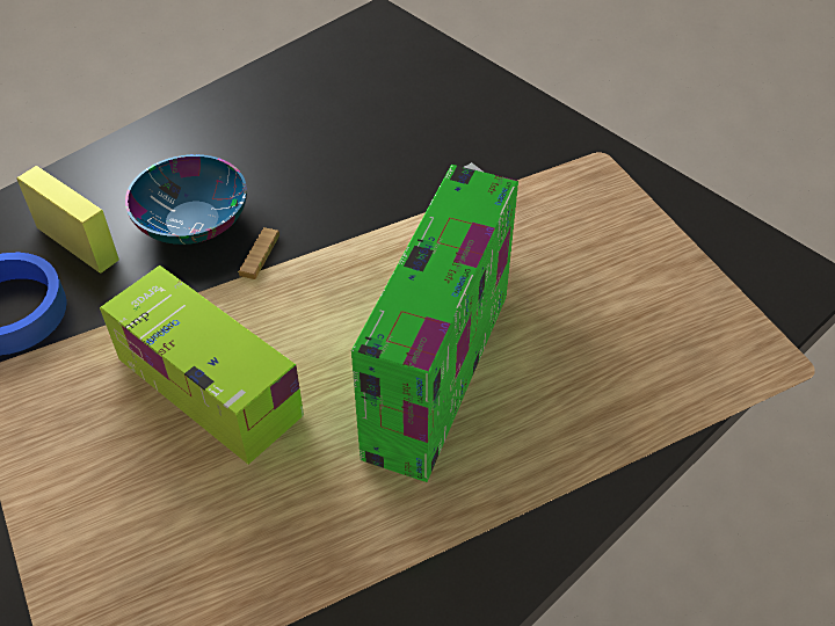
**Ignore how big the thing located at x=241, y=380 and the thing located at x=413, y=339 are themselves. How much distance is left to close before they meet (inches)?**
2.2 inches.

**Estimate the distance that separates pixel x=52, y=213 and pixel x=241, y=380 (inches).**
10.6 inches.

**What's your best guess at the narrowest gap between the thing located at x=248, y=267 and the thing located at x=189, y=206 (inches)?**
0.9 inches.

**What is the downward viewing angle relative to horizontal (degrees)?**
49 degrees.

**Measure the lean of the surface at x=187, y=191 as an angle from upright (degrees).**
58 degrees.

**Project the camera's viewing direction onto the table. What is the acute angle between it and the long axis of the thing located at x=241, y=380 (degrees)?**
50 degrees.

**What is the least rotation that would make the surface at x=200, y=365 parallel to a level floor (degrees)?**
0 degrees.

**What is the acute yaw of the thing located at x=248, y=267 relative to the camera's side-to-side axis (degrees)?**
73 degrees.

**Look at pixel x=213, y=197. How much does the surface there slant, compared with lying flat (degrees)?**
30 degrees.

